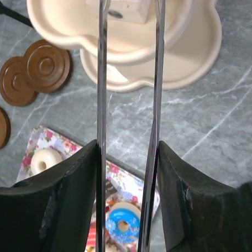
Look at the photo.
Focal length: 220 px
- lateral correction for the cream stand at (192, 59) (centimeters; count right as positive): +9.6
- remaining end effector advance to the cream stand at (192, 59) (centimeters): 21.8
